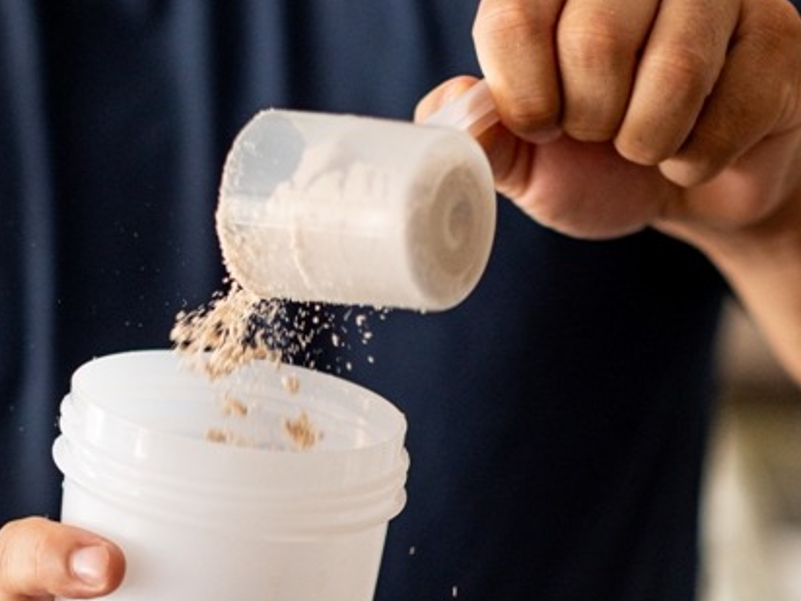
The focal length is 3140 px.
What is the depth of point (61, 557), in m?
0.775
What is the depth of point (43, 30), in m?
0.992
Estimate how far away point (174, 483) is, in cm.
76.8
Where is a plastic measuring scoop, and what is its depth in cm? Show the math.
Pixel: (360, 205)
Edges: (216, 216), (494, 195)
Size in the image = √((494 - 216)² + (216 - 195)²) = 279 px
Physical size ≈ 6.7 cm
Depth = focal length × physical size / size in the image = 3140 × 6.7 / 279 = 75.4 cm
